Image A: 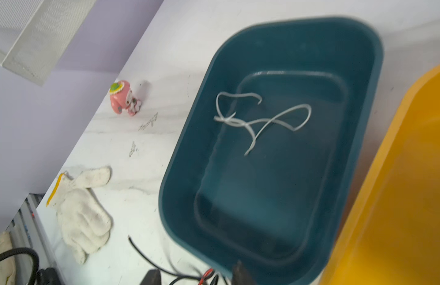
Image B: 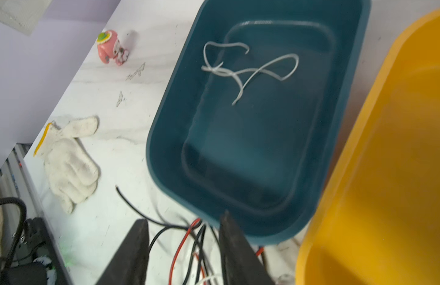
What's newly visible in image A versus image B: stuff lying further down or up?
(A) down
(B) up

(B) up

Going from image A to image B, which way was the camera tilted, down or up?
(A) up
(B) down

(B) down

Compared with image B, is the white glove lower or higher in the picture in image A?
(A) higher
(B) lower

(B) lower

